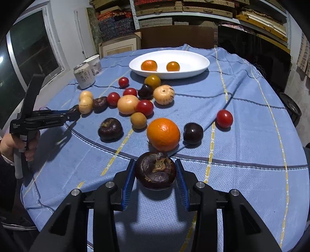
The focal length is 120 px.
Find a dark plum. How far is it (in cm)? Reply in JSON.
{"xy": [193, 133], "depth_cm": 15.3}
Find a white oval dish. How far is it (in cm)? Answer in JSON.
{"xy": [193, 58], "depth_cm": 35.9}
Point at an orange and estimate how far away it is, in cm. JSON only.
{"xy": [163, 134], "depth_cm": 14.0}
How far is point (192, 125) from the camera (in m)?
0.158
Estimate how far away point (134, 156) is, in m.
0.169
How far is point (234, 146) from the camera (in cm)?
15.3
